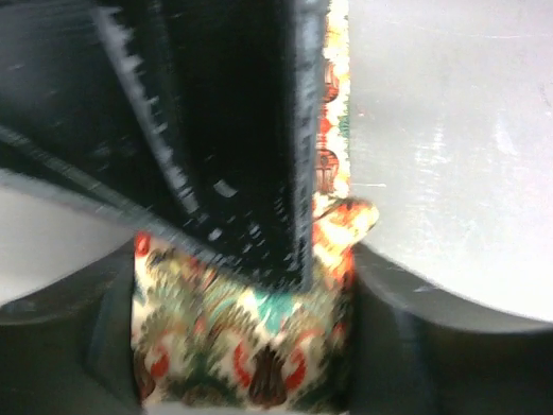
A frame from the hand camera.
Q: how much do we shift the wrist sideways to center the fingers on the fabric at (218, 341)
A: Approximately 6 millimetres to the left.
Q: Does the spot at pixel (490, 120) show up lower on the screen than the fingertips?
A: No.
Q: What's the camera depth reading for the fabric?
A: 93 millimetres or so.
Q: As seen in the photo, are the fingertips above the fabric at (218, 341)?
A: Yes.
